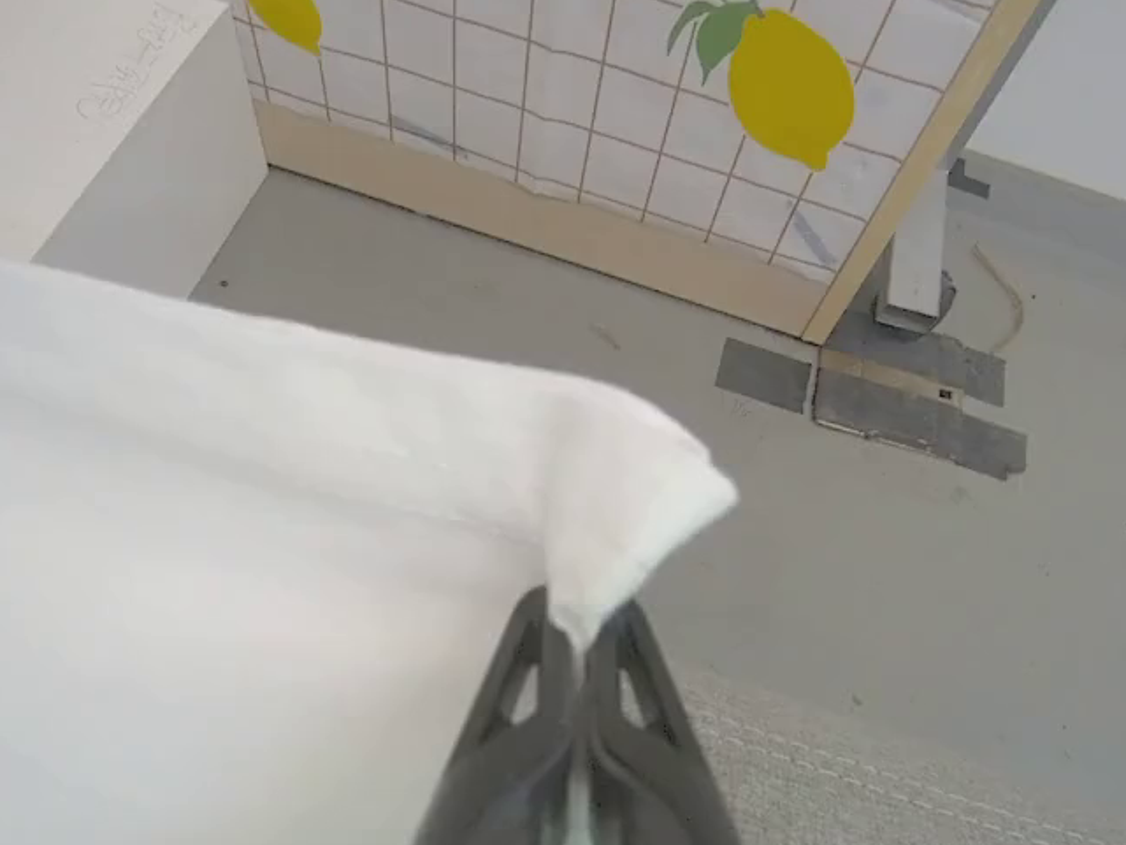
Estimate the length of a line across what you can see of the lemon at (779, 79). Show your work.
Physical size ~ 12.0 cm
Opposite edges: (700, 0), (841, 141)
Size in pixels = sqrt((841 - 700)**2 + (141 - 0)**2) = 199 px
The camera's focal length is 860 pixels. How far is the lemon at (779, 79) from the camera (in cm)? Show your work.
Distance from the camera = focal length * physical size / size in pixels = 860 * 12.0 / 199 = 51.9 cm
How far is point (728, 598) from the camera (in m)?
0.59
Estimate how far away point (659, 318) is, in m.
0.69
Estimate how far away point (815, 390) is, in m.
0.67
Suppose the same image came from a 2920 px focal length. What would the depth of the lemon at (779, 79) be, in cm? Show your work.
Distance from the camera = focal length * physical size / size in pixels = 2920 * 12.0 / 199 = 176.1 cm
